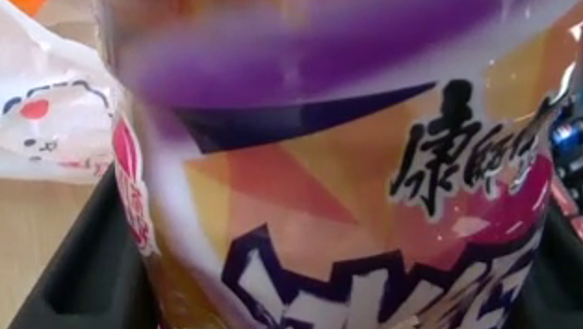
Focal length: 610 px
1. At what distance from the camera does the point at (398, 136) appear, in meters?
0.063m
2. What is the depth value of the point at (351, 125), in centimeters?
6.2cm
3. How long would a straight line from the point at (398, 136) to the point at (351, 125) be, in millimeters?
5mm
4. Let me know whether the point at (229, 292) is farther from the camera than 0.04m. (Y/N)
Y
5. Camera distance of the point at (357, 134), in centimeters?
6.3cm
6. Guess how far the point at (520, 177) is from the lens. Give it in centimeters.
7.2cm
